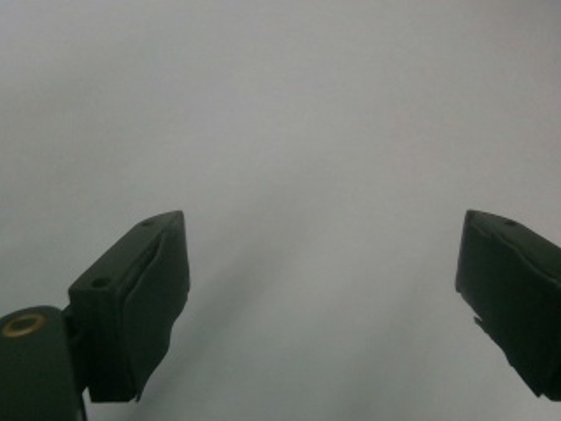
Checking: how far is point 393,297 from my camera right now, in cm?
16.4 centimeters
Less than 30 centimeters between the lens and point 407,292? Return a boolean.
True
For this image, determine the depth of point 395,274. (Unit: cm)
16.8 centimeters
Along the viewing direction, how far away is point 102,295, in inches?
2.5 inches
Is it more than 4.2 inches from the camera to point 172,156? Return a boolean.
True
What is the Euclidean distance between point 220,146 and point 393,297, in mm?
101 millimeters
